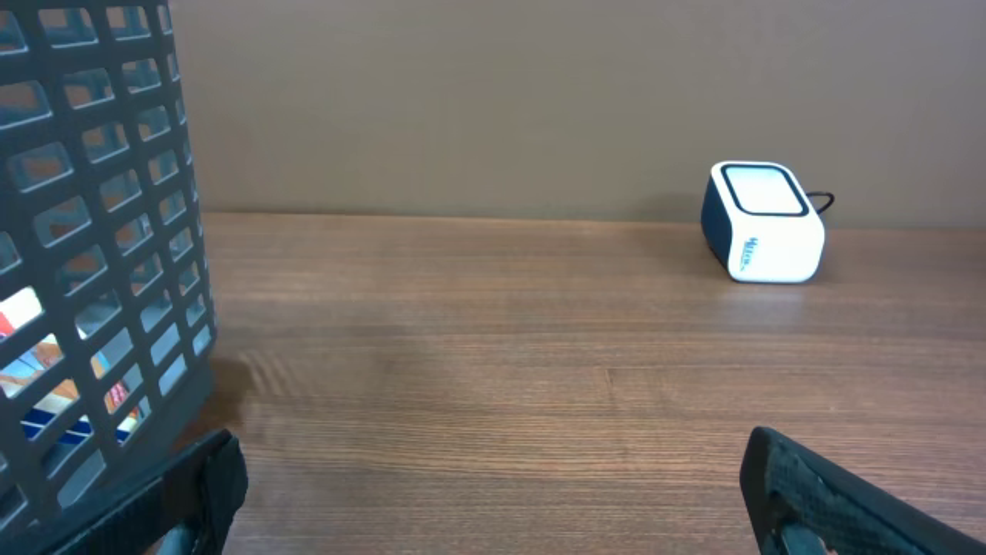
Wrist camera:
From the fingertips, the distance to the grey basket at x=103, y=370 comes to 23.9 cm.
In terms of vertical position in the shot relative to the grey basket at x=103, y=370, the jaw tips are further down.
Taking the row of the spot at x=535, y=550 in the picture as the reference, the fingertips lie above it.
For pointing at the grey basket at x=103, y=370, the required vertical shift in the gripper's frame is down.
